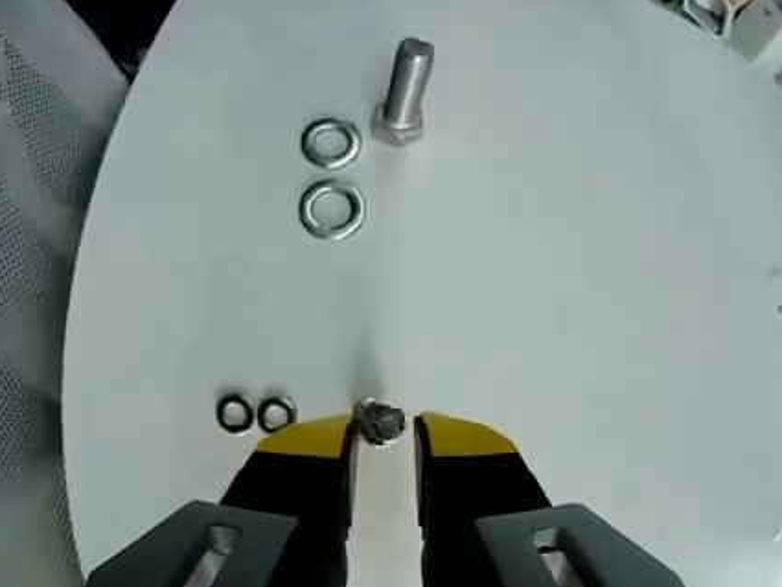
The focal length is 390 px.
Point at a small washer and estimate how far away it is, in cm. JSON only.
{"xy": [328, 126], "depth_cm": 22.8}
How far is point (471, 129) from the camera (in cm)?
24.1
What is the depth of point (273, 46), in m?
0.255
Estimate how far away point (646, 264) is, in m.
0.219
